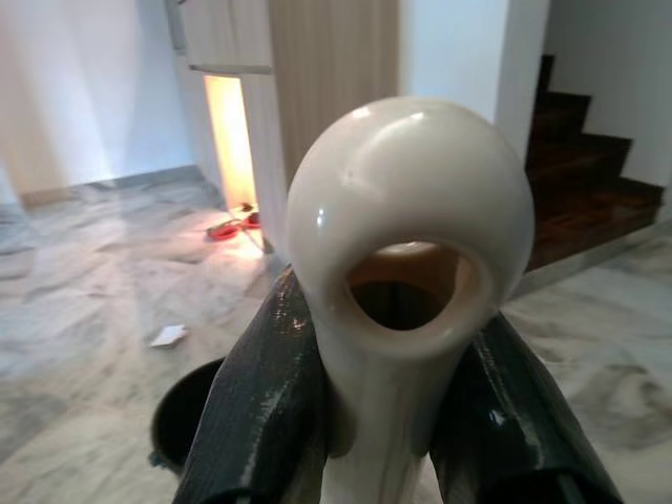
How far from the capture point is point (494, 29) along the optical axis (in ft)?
3.35

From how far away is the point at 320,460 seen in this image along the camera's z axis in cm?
6.7

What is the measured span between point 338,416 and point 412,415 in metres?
0.01

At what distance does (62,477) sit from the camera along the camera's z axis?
36.25 inches

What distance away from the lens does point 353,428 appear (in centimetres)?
6.9

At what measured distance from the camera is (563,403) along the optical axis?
67 mm

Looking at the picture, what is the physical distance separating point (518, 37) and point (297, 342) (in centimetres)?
116.3

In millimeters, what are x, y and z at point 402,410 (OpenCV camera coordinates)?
(9, 24, 64)

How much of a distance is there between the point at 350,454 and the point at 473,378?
0.085 feet

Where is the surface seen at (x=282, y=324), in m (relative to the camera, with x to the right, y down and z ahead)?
(-0.009, 0.012, 0.067)

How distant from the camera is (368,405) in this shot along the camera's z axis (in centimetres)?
6.4

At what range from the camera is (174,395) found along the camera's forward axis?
0.80m

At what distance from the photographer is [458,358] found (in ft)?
0.20

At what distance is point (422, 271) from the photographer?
62mm

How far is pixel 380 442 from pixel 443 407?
1.2 cm

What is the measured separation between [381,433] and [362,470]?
16 mm

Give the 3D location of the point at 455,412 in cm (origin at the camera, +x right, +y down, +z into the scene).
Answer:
(1.8, 2.7, 7.0)
